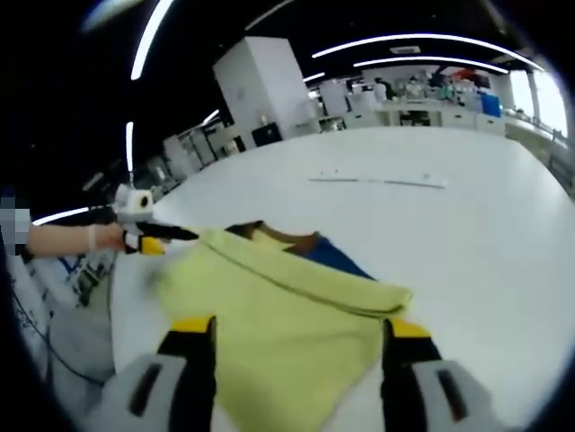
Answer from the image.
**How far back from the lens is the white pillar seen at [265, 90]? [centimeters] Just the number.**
211.9

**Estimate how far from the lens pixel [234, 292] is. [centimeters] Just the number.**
21.2

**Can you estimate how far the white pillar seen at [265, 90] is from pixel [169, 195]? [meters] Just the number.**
2.025

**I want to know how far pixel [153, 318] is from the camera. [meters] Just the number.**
0.216

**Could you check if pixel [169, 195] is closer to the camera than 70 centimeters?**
no

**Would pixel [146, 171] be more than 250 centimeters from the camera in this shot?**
yes

